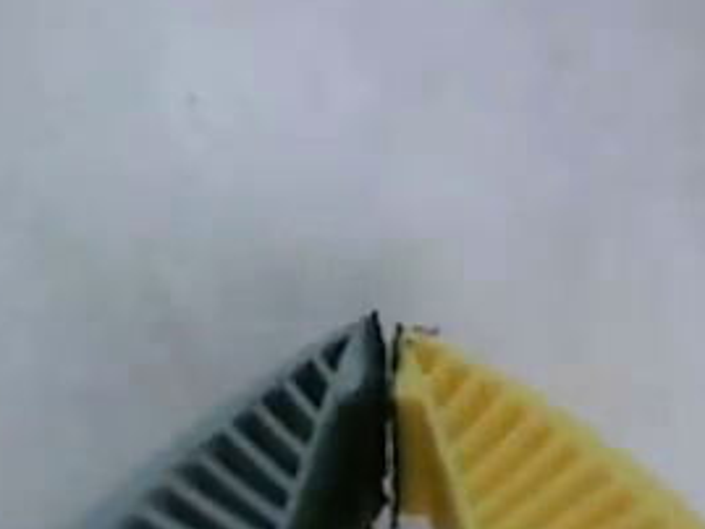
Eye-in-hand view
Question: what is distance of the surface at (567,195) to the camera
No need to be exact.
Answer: 15 centimetres

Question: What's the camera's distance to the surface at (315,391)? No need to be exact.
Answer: 12 centimetres

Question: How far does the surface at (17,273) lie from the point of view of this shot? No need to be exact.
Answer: 16 centimetres

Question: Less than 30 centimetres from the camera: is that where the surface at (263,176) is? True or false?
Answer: true

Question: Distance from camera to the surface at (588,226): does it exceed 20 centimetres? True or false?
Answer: false

